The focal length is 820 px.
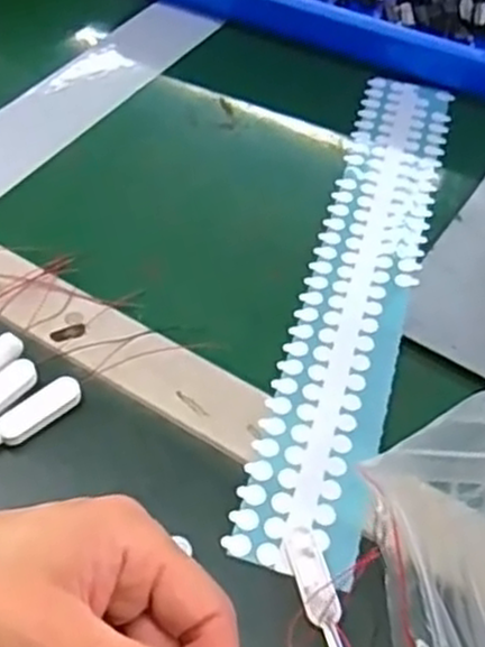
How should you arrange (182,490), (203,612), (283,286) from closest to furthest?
(203,612) < (182,490) < (283,286)

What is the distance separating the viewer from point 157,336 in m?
0.432

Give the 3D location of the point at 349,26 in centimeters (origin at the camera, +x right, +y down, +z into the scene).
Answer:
(7.4, -20.9, 58.0)

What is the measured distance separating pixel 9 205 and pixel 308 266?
0.190 m

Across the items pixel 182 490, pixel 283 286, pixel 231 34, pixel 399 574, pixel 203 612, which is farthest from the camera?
pixel 231 34

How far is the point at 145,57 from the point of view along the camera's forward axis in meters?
0.604

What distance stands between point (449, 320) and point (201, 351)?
0.138 metres

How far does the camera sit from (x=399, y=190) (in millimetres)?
530

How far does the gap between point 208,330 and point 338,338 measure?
71 mm

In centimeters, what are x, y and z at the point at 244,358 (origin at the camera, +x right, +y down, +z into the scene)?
(0.0, 1.8, 43.3)

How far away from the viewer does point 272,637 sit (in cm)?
35.0

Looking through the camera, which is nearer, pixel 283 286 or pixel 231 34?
pixel 283 286

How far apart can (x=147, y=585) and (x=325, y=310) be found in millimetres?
233

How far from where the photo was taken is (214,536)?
1.219 ft

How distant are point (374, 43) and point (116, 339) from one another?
302 millimetres

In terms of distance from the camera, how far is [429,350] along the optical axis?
44.8 cm

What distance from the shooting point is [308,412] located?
41.6 centimetres

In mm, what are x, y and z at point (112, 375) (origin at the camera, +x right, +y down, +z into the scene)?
(-67, 26, 417)

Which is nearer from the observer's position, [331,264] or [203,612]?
[203,612]

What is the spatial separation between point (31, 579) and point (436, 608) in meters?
0.160

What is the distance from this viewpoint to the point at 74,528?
25.7cm

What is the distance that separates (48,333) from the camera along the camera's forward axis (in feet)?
1.428
